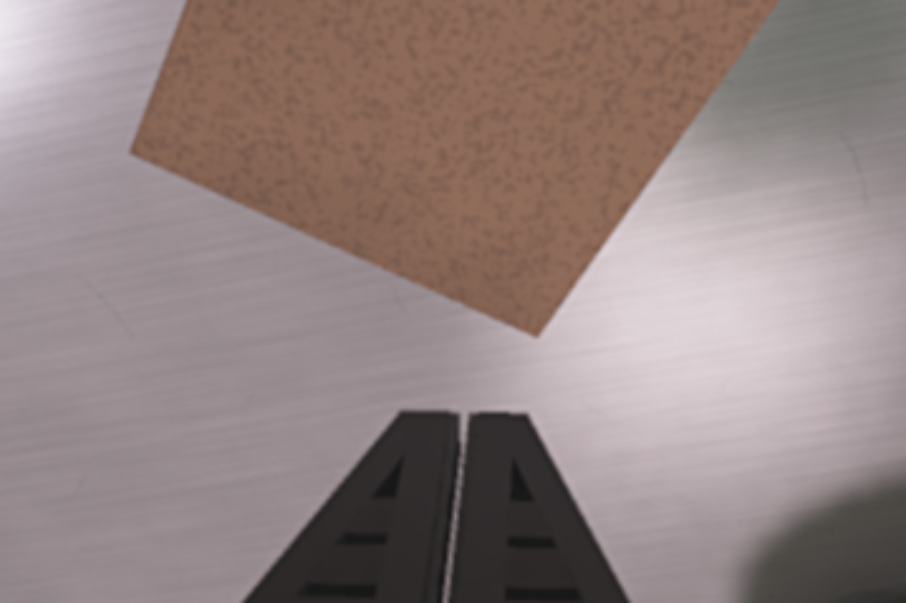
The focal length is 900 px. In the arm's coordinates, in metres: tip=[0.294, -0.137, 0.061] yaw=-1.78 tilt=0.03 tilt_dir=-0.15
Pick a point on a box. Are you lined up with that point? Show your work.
Box: pixel (450, 18)
Spot straight below the gripper: (509, 78)
Gap right in the picture ≈ -0.009 m
Gap up in the picture ≈ 0.010 m
Picture right, in the arm's axes = (cos(yaw), sin(yaw)) = (cos(-1.78), sin(-1.78)) = (-0.208, -0.978)
Picture up, in the arm's axes = (-sin(yaw), cos(yaw)) = (0.978, -0.208)
Move = gap right · picture right + gap up · picture up = -0.009 · (-0.208, -0.978) + 0.010 · (0.978, -0.208) = (0.012, 0.007) m
Target = tip + move = (0.294, -0.137) + (0.012, 0.007) = (0.306, -0.130) m
Distance to move = √(0.012² + 0.007²) = 0.014 m
Lined up (within 0.02 m)? 0.014 < 0.02, so yes
